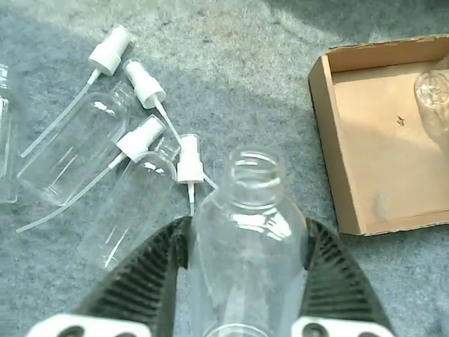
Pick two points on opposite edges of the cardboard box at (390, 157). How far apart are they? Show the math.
Physical span ≈ 15.9 cm
Opposite edges: (376, 43), (399, 231)
Span in pixels = √((399 − 376)² + (231 − 43)²) = 189 px
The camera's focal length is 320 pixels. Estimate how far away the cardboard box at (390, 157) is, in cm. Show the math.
Distance = focal length × physical span / span in pixels = 320 × 15.9 / 189 = 26.9 cm
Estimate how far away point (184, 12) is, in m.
0.30
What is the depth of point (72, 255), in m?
0.27
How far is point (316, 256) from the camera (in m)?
0.10
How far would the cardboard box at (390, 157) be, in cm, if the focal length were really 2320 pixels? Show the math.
Distance = focal length × physical span / span in pixels = 2320 × 15.9 / 189 = 195.2 cm
